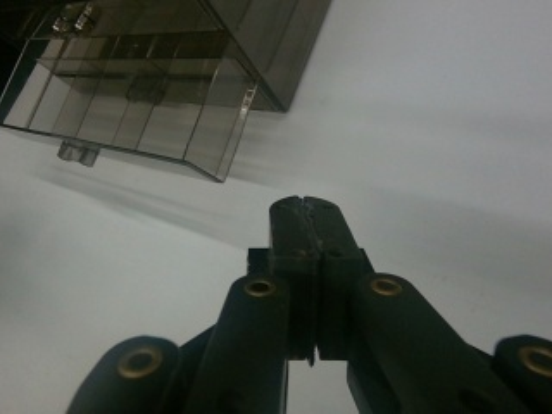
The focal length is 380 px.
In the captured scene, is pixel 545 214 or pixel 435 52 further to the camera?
pixel 435 52

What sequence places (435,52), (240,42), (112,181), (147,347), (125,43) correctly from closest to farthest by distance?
(147,347) → (240,42) → (435,52) → (125,43) → (112,181)

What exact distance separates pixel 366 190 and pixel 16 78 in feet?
0.987

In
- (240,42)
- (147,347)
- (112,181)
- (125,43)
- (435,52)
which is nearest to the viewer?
(147,347)

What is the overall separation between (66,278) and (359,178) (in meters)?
0.228

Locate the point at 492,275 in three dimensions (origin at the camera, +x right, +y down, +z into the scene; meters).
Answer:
(0.093, 0.029, 0.162)

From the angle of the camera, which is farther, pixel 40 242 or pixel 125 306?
pixel 40 242

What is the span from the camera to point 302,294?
7.9cm

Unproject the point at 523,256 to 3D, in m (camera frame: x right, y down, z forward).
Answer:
(0.104, 0.021, 0.159)

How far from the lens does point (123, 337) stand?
0.776 feet

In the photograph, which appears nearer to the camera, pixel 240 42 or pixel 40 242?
pixel 240 42

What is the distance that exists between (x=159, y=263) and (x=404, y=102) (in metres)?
0.179

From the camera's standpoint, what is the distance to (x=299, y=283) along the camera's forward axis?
0.259 feet

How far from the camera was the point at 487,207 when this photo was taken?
0.563ft

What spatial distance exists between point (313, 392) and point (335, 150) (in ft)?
0.416

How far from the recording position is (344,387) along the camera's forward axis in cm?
17.2

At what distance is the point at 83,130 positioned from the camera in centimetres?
33.4

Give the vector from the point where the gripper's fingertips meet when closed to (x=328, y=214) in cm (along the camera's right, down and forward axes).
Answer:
(0.7, -0.4, -1.4)

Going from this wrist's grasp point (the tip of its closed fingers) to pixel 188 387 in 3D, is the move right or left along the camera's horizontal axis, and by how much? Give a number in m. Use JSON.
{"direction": "left", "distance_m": 0.020}

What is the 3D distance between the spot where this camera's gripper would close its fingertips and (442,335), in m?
0.058

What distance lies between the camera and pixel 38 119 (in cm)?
31.9

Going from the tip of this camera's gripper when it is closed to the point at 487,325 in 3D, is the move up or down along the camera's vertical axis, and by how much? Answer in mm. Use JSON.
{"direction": "down", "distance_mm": 43}

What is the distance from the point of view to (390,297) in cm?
7.0

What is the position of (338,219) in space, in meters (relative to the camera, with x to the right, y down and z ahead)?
(0.016, 0.003, 0.095)

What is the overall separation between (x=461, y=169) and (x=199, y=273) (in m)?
0.156

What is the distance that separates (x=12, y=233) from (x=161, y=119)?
17.9 cm

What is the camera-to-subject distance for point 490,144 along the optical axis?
180mm
